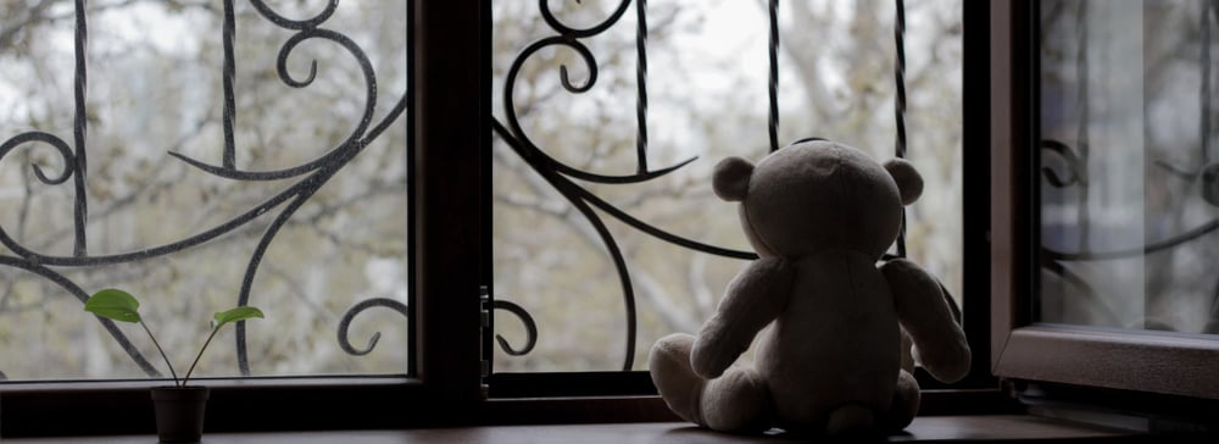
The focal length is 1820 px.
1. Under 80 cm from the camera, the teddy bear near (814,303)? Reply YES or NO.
NO
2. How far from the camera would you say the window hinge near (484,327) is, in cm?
190.5 cm
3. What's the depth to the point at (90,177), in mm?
1846 mm
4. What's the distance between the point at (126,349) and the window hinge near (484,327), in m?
0.365 m
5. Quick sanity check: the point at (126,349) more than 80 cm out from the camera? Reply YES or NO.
YES
